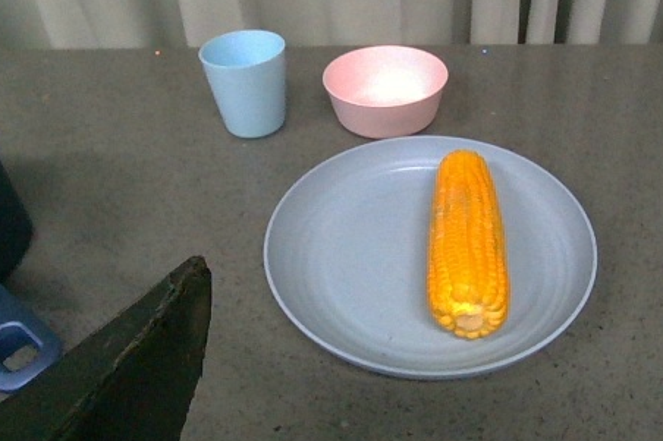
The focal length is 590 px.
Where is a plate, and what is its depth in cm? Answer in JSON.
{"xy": [348, 230], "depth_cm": 43.3}
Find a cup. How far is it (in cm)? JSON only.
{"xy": [241, 84], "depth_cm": 50.6}
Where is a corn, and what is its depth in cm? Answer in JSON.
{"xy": [468, 279], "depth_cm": 33.9}
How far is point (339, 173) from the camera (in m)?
0.466
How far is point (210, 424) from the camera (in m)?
0.316
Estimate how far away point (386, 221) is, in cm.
44.1
